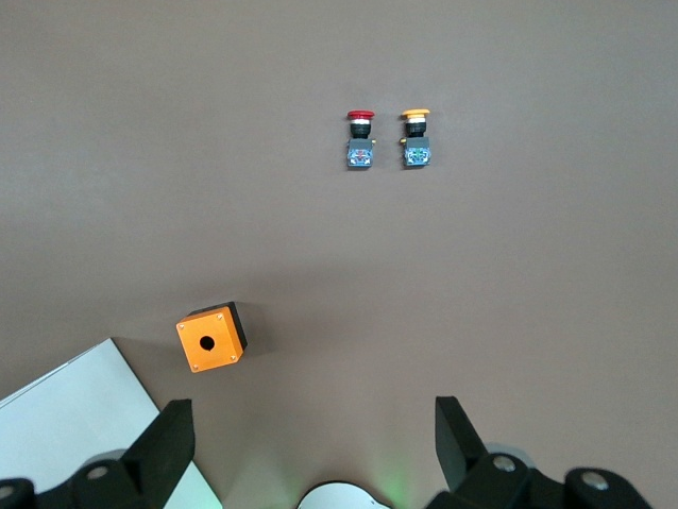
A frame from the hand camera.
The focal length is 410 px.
the depth at the point at <119, 358>?
Answer: 65 centimetres
How far back is the point at <34, 100> relative to the point at <440, 421>, as seen by the camera?
Answer: 46 centimetres
Is the point at <129, 336> in excess of 30 centimetres from the lens? Answer yes or no.
Answer: yes
